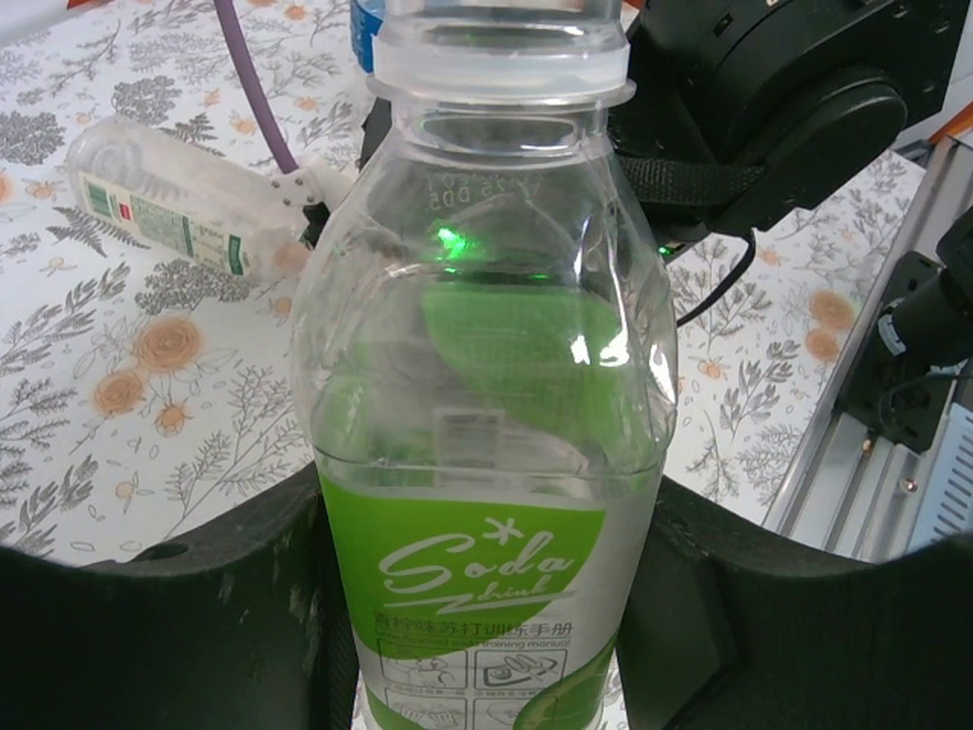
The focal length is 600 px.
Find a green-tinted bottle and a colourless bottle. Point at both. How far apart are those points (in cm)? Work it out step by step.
Green-tinted bottle: pixel (487, 380), depth ~ 8.2 cm
Colourless bottle: pixel (177, 203), depth ~ 37.4 cm
Offset in the image plane ~ 22.0 cm
Depth offset = 37.4 - 8.2 = 29.2 cm
Straight-line distance = sqrt(offset in the image plane**2 + depth offset**2) = sqrt(22.0**2 + 29.2**2) = 36.6 cm
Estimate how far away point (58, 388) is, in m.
0.364
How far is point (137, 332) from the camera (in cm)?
39.0
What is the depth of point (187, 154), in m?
0.397
